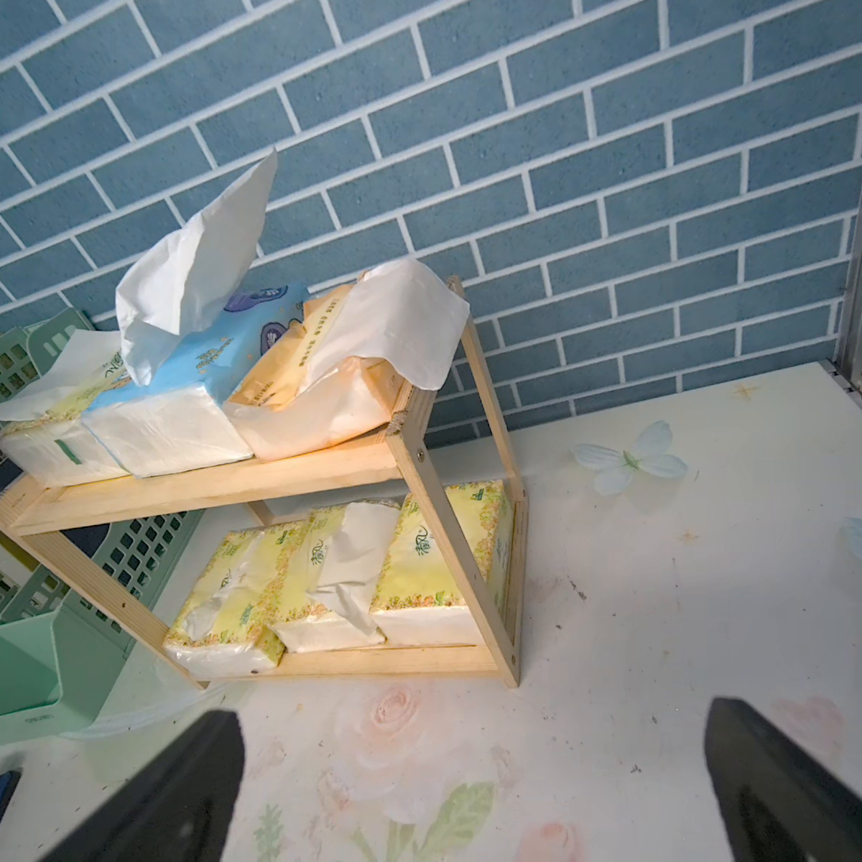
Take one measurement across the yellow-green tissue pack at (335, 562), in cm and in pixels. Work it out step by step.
Actual span ≈ 12.4 cm
Endpoints: (325, 650), (343, 506)
Span in the image = √((343 - 325)² + (650 - 506)²) = 145 px
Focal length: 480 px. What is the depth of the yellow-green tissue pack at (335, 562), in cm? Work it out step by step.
Distance from the camera = focal length × actual span / span in the image = 480 × 12.4 / 145 = 41.0 cm
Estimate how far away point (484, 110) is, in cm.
42.0
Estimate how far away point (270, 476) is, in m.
0.271
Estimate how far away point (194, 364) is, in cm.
28.1
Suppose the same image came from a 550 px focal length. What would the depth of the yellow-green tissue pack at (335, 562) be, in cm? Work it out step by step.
Distance from the camera = focal length × actual span / span in the image = 550 × 12.4 / 145 = 47.0 cm
